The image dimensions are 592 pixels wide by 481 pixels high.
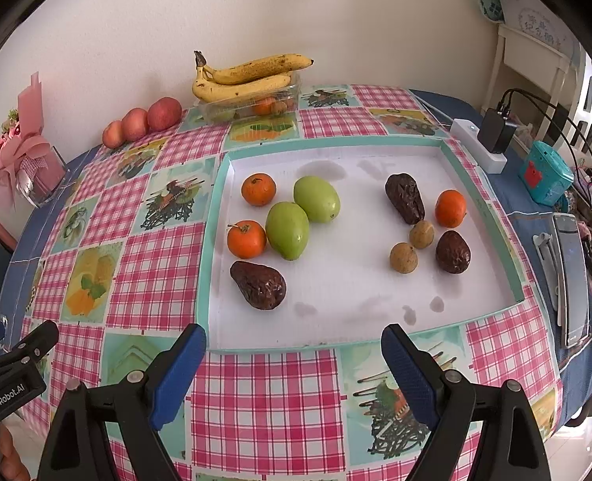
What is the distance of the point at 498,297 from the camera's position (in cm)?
17.8

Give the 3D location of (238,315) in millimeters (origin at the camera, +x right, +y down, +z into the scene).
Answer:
(-50, 64, 198)

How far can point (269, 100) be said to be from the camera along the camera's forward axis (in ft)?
1.137

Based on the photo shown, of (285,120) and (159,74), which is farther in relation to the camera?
(159,74)

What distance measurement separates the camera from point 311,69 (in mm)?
435

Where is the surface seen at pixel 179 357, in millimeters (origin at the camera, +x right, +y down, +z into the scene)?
(-44, 44, 76)

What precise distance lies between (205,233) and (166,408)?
0.175 metres

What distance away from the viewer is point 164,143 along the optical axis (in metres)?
0.387

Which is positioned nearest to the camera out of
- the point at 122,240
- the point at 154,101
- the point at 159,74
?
the point at 122,240

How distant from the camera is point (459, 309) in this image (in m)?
0.180

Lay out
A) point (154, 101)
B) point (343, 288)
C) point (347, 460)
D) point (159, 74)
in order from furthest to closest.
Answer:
point (154, 101)
point (159, 74)
point (343, 288)
point (347, 460)

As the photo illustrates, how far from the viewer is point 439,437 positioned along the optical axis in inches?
1.51

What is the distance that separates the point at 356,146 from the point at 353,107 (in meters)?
0.173

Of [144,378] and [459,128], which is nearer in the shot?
[144,378]

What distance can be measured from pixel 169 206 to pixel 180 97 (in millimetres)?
359

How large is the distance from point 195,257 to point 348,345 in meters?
0.175

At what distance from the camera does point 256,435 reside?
0.454ft

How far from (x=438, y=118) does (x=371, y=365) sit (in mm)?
457

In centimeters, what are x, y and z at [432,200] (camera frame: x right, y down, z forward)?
(15.9, -4.9, 24.8)

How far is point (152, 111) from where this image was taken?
1.293ft

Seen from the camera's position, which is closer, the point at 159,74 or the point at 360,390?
the point at 360,390

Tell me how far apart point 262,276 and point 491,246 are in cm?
24.1

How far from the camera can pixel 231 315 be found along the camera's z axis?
0.198 metres
